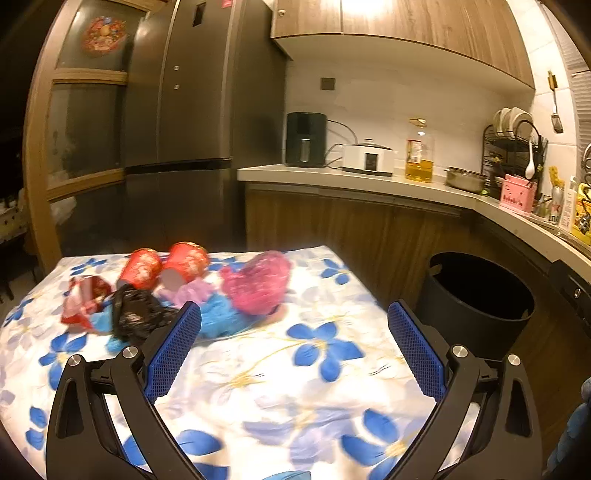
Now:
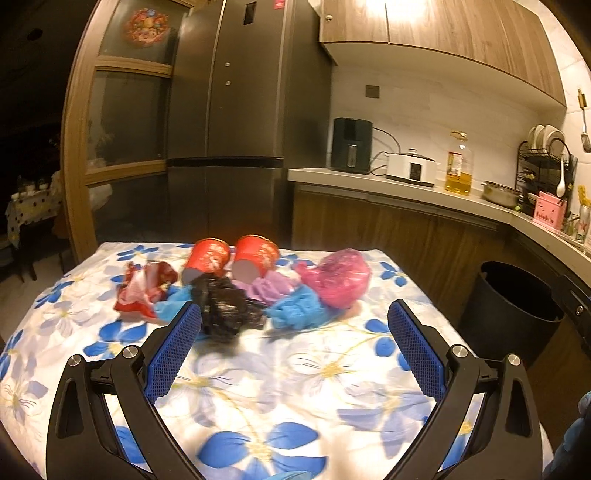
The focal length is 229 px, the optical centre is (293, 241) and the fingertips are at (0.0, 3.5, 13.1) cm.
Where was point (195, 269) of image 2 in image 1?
[124, 281]
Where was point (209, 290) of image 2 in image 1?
[123, 301]
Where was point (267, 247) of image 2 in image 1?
[195, 254]
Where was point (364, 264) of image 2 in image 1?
[284, 266]
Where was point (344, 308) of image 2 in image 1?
[264, 314]
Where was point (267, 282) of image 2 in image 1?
[188, 290]
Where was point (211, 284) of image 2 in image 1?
[126, 296]
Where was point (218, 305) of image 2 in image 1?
[128, 316]
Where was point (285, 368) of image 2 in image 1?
[197, 376]
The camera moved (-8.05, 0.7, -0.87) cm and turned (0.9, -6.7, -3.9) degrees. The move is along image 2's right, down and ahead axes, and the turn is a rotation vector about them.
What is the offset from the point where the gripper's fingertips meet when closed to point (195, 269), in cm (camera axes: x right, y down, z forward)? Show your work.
In image 1: (124, 281)
Lens distortion: too large to triangulate
Estimated depth ~ 30.6 cm
Right of the camera ~ -14.2 cm
Down from the camera ~ 4.0 cm
From the fingertips = (right, down, depth) - fingertips = (-14.2, 4.0, 30.6) - (0.0, 3.5, 13.1) = (-14.2, 0.5, 17.5) cm
Is that point where the fingertips would close? no
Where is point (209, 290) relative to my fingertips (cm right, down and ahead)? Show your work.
In image 1: (123, 301)
Lens distortion: too large to triangulate
Estimated depth ~ 22.5 cm
Right of the camera ~ -8.8 cm
Down from the camera ~ 5.1 cm
From the fingertips = (right, down, depth) - fingertips = (-8.8, 5.1, 22.5) - (0.0, 3.5, 13.1) = (-8.8, 1.6, 9.4) cm
Is that point where the fingertips would close? no
